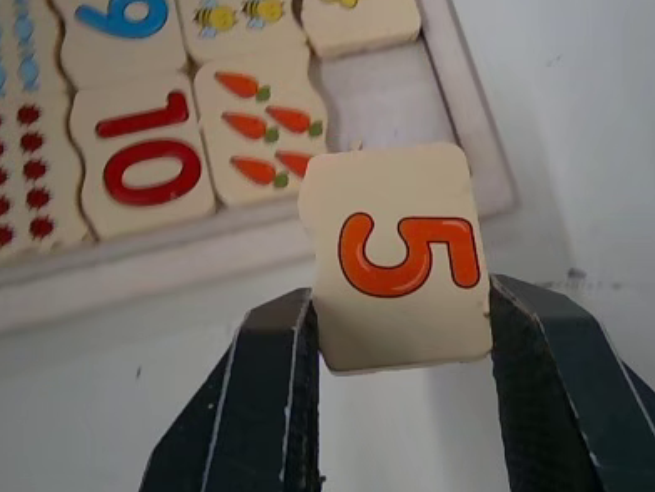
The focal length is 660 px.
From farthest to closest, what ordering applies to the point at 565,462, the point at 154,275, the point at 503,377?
the point at 154,275
the point at 503,377
the point at 565,462

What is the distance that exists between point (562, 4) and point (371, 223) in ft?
0.326

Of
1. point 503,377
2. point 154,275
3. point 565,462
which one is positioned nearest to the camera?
point 565,462

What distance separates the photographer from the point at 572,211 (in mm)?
148

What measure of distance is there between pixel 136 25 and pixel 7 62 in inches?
1.19

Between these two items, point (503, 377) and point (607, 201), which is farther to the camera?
point (607, 201)

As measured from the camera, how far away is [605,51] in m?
0.159

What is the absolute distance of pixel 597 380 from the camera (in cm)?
6.9

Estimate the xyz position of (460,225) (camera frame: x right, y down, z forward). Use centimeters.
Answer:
(2.0, -0.3, 9.9)

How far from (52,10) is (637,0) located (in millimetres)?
143

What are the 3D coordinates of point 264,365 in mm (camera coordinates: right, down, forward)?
(-7, 14, 75)

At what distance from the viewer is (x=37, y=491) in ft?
0.429

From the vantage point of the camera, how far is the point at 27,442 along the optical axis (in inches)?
5.24

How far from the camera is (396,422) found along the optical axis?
0.443ft

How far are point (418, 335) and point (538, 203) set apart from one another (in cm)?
6.7

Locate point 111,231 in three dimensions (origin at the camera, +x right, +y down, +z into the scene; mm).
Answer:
(-46, -3, 139)

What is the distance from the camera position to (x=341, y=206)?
10.1cm

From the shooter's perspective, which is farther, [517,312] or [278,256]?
[278,256]

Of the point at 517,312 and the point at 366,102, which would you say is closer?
the point at 517,312

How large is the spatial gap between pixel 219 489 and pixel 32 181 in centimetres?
10.4

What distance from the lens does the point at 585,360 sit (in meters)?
0.071

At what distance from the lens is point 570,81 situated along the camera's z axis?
157 mm
